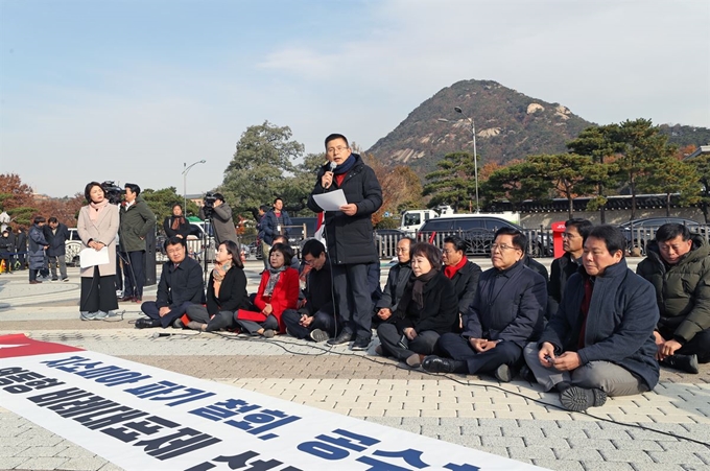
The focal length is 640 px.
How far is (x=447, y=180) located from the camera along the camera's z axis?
40688 millimetres

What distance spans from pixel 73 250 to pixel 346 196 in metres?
22.1

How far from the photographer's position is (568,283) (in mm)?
4402

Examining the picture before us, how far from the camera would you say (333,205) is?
5668 millimetres

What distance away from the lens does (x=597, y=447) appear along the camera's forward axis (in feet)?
10.3

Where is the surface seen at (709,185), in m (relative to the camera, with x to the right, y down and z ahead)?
(20.46, -2.89, 36.72)

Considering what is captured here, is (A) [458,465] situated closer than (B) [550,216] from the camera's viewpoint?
Yes

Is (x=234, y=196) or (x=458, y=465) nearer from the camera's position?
(x=458, y=465)

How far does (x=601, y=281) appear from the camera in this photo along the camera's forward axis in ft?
13.3

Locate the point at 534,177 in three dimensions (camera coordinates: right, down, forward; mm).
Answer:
(10442, -3410, 37094)

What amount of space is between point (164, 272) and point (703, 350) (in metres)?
5.57

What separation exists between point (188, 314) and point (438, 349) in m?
3.34

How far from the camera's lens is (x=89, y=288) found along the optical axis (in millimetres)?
8375

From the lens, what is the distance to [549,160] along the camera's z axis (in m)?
36.3

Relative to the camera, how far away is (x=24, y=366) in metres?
5.37

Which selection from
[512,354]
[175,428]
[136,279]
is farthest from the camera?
[136,279]

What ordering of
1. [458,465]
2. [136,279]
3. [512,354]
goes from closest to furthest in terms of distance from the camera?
[458,465]
[512,354]
[136,279]

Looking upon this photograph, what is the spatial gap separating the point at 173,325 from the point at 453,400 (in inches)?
168

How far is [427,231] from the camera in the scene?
67.2 feet

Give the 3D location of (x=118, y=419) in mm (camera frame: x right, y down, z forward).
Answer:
(-1394, 1083, 3750)

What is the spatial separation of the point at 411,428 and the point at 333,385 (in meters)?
1.17

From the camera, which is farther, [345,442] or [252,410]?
[252,410]

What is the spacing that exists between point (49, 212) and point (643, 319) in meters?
63.3
